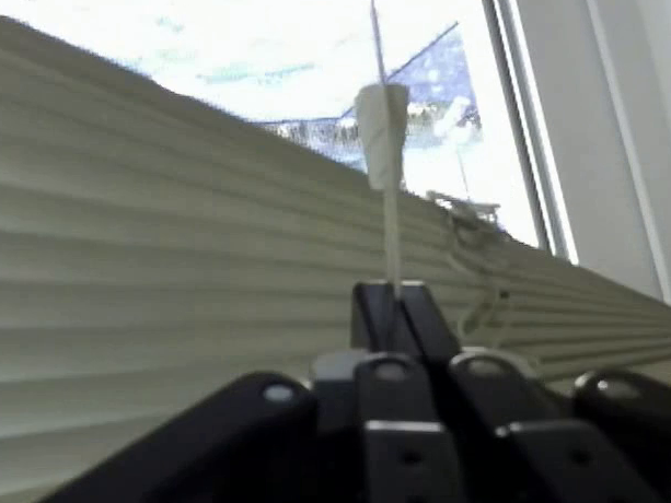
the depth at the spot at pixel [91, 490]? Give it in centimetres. 9.7 centimeters
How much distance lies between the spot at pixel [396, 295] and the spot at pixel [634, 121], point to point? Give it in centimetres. 20.3 centimeters
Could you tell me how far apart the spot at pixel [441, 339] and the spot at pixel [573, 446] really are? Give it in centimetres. 4.3 centimeters
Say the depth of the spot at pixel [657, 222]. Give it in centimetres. 32.1 centimeters
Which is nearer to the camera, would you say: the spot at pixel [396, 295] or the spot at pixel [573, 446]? the spot at pixel [573, 446]
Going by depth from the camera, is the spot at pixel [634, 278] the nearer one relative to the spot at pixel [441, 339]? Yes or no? no
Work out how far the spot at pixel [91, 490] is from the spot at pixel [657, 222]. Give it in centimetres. 27.4 centimeters
